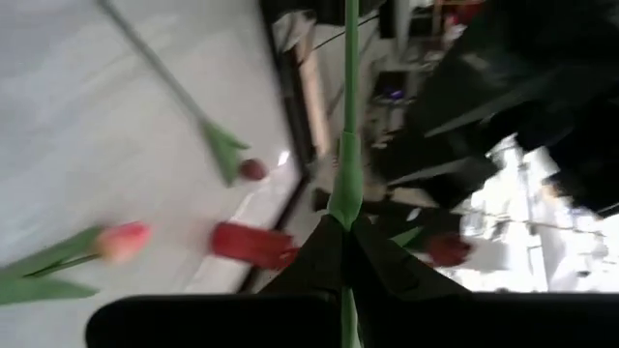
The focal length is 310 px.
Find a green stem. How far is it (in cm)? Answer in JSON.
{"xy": [56, 267], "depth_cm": 23.9}
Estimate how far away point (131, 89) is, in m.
0.299
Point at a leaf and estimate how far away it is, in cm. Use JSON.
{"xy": [26, 289], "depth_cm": 21.9}
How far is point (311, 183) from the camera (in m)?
0.731
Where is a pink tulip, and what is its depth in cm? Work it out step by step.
Location: (121, 241)
Edges: (120, 226), (127, 259)
Size in pixels = √((127 - 120)² + (259 - 226)²) = 34 px
Physical size ≈ 3.0 cm
Distance = focal length × physical size / size in pixels = 310 × 3.0 / 34 = 27.4 cm
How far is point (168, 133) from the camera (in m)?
0.348
